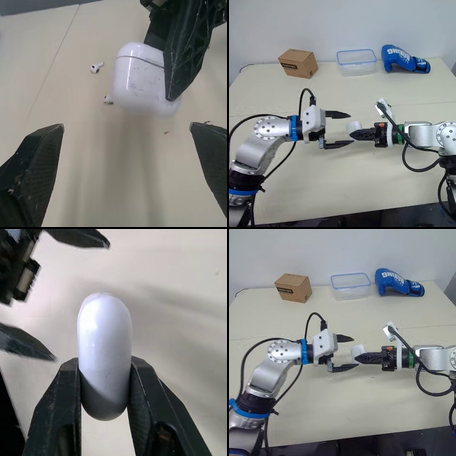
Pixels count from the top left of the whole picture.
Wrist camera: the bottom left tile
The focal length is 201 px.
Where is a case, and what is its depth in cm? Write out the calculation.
Pixel: (104, 342)
Edges: (104, 293), (104, 420)
Size in the image = 420 - 293 = 127 px
Real size: about 4.9 cm
Depth = focal length * real size / size in the image = 201 * 4.9 / 127 = 7.8 cm
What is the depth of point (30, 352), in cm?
12.1
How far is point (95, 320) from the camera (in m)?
0.07
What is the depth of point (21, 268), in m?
0.15
